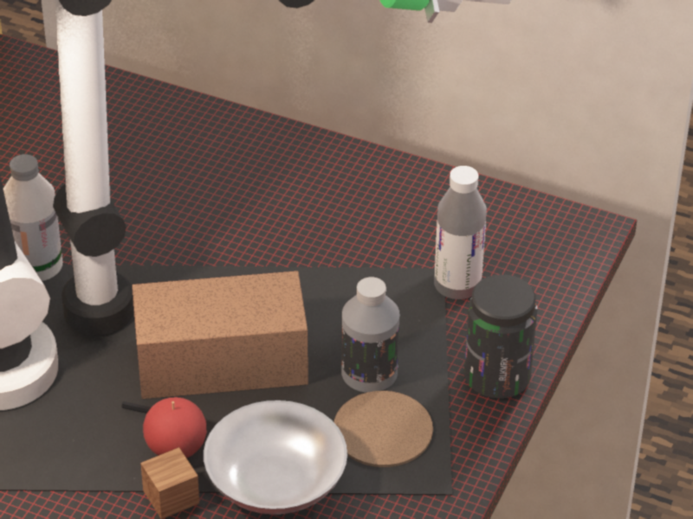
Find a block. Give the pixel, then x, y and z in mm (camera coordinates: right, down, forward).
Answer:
(170, 483), at (-177, 224, 2164)

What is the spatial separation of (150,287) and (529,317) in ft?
1.333

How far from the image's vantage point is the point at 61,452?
7.381 ft

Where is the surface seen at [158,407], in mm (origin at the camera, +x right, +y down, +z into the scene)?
(-193, 153, 2219)

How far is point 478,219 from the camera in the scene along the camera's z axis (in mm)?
2345

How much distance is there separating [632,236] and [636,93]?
181mm

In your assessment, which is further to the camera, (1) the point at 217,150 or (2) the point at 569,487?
(2) the point at 569,487

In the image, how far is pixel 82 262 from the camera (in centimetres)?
231.8

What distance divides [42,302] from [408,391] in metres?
0.403

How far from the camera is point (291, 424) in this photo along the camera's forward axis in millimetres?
2252

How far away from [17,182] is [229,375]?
0.318 m

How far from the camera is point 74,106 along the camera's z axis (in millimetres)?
2171

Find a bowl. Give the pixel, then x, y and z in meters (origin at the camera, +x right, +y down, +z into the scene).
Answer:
(275, 457), at (-0.073, 0.206, 2.242)

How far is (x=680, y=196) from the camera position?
3.929 metres

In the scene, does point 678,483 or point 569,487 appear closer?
point 569,487

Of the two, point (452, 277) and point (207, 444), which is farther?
point (452, 277)

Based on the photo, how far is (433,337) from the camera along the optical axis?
2.375 m

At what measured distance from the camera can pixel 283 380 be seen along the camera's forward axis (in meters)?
2.312

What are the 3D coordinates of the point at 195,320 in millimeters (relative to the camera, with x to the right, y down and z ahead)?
(-159, 64, 2273)
